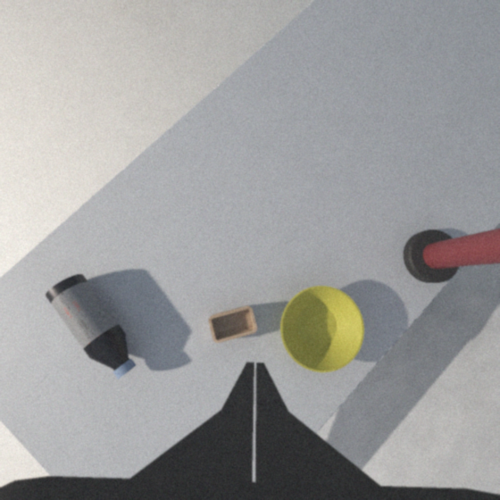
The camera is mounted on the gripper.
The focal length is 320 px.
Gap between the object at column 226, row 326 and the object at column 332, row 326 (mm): 35
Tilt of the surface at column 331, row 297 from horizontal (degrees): 52
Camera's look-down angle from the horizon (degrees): 82
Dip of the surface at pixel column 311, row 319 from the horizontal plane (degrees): 0
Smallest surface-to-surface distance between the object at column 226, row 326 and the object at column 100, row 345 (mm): 119
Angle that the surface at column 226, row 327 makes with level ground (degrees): 0
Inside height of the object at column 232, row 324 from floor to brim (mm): 26
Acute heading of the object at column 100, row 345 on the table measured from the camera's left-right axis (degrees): 52
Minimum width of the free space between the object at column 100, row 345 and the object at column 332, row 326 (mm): 220
